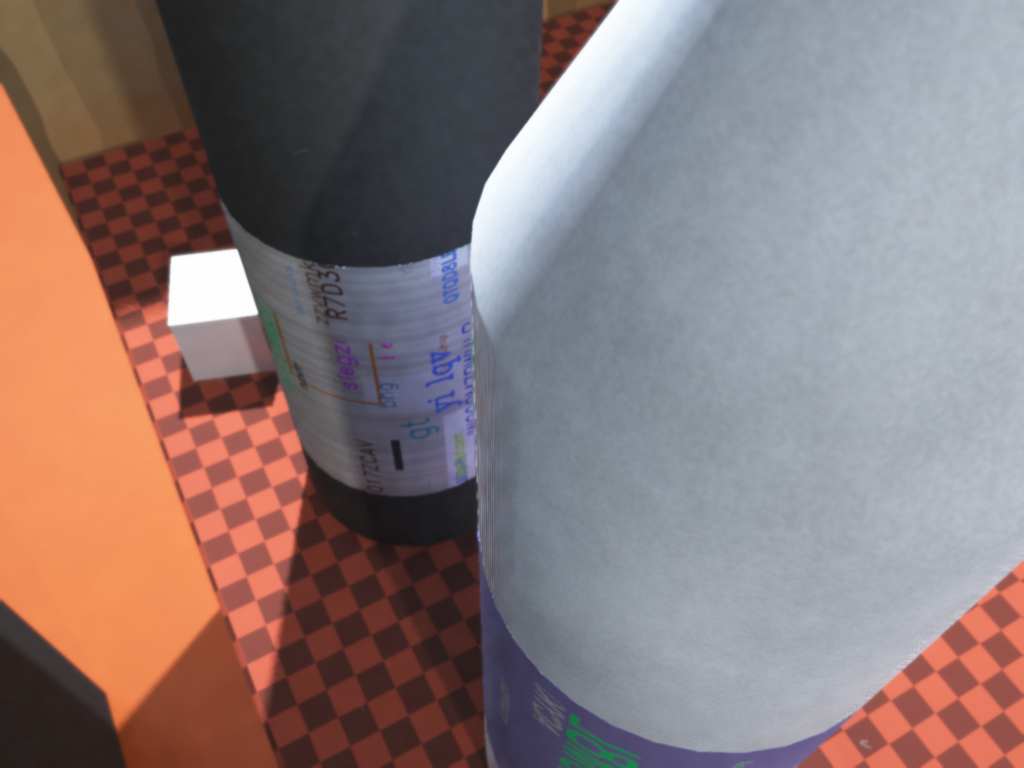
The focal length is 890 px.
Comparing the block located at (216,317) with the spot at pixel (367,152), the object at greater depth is the block located at (216,317).
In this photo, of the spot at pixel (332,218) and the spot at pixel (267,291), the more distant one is the spot at pixel (267,291).
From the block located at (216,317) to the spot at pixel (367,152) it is one hundred ninety-four millimetres.
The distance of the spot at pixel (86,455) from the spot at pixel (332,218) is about one thousand twenty-one millimetres.
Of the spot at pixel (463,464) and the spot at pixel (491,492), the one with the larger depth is the spot at pixel (463,464).
